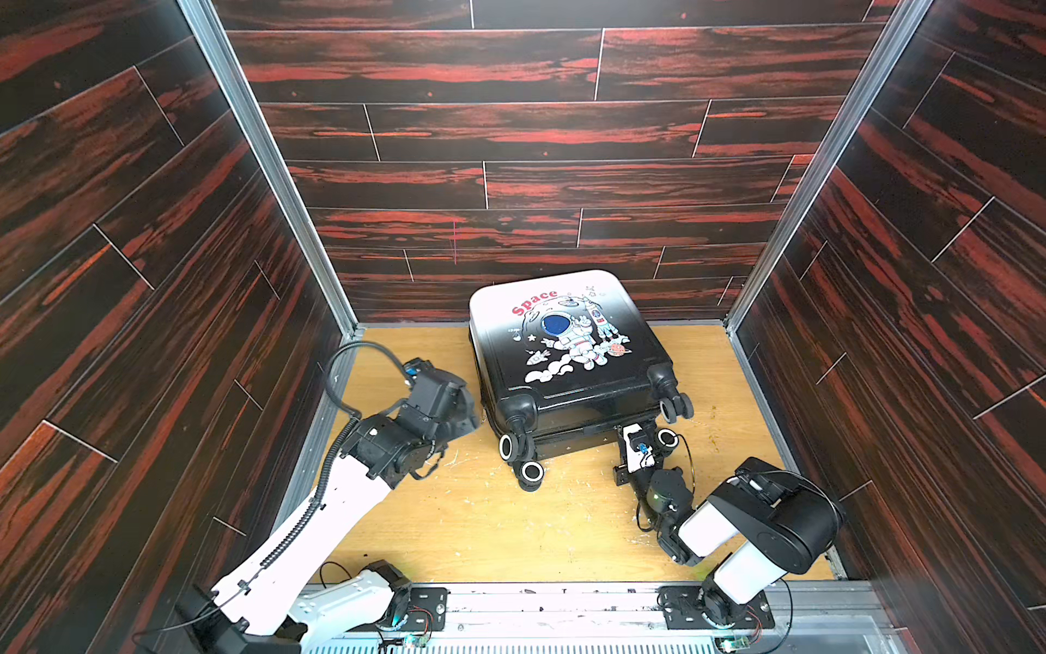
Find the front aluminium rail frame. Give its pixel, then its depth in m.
(481, 619), 0.747 m
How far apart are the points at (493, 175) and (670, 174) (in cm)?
39.6
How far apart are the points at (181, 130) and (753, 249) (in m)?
1.235
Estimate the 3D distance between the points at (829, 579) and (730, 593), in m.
0.340
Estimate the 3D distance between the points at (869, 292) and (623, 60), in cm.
63.7
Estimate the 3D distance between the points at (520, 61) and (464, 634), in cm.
105.0
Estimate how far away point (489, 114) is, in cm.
79.4
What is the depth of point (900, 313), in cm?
69.9
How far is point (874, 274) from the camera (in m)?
0.752
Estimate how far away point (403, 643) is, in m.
0.703
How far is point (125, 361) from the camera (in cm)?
55.8
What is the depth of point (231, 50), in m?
0.724
